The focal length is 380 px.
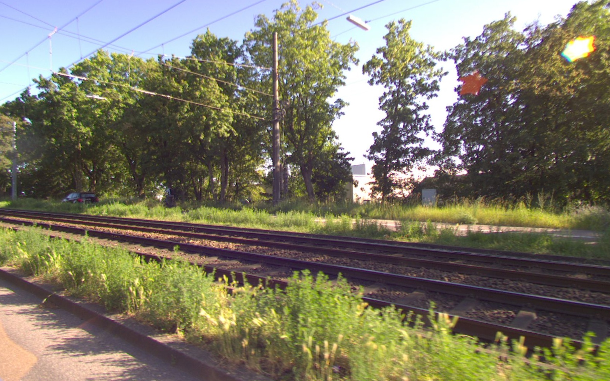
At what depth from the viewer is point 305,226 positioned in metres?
12.6

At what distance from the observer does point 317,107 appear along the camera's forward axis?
27.3m

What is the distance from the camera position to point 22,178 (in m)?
62.8

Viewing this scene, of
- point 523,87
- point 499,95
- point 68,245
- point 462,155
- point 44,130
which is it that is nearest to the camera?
point 68,245

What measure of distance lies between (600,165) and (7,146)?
68.2m

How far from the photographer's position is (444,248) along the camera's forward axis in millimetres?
9252

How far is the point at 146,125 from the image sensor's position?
25.7 meters

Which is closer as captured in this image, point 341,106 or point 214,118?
point 214,118

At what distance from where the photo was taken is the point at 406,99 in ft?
87.1

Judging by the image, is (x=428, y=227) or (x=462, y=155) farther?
(x=462, y=155)

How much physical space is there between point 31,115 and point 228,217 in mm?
36564

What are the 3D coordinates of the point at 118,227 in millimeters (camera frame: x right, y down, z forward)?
(-7240, 1407, 14628)

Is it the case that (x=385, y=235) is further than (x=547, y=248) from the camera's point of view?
Yes

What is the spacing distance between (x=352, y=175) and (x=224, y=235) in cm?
1784

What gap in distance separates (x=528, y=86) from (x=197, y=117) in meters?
18.7

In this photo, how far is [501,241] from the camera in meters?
9.23

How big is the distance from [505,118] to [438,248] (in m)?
19.1

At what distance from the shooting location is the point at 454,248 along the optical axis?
911 centimetres

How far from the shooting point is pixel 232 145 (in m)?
25.3

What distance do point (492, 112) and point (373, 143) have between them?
7779 mm

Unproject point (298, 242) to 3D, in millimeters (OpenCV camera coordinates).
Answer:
(-199, 1425, 10968)

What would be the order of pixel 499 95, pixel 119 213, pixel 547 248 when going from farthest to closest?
1. pixel 499 95
2. pixel 119 213
3. pixel 547 248

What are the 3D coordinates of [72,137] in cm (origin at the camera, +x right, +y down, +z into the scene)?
(-2482, -555, 3973)
